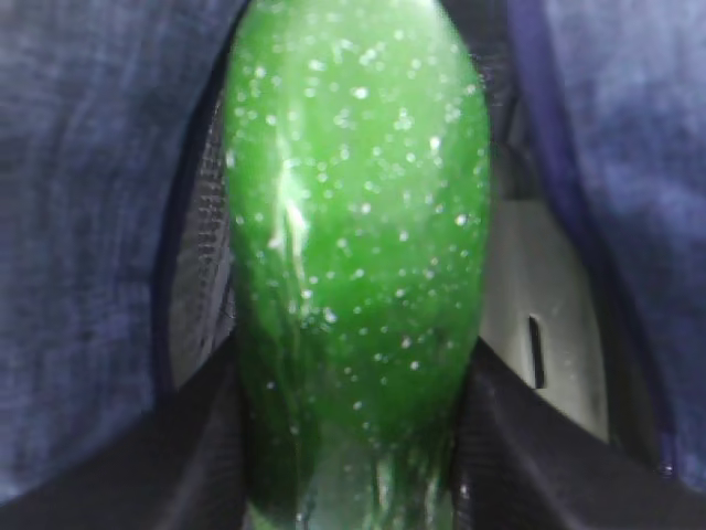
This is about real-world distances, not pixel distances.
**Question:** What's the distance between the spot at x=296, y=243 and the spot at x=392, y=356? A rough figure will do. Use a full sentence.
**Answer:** A string stretched from the spot at x=296, y=243 to the spot at x=392, y=356 would measure 1 inch.

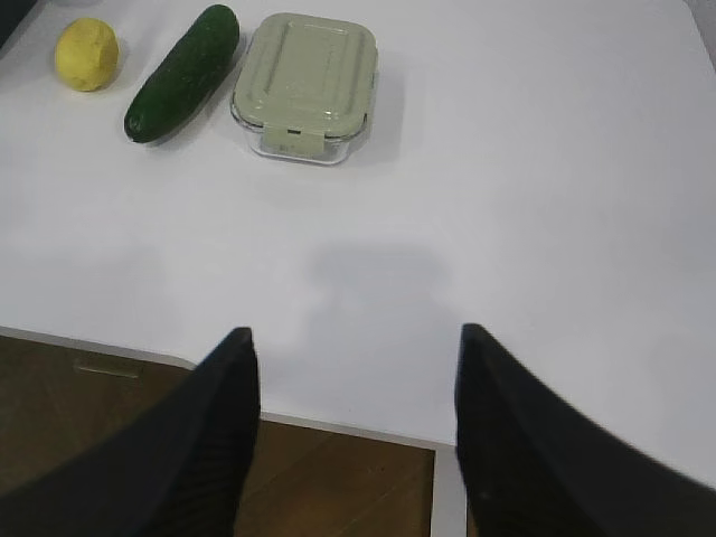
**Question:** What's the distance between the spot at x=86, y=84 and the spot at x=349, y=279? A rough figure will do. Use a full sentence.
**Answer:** A string stretched from the spot at x=86, y=84 to the spot at x=349, y=279 would measure 11 inches.

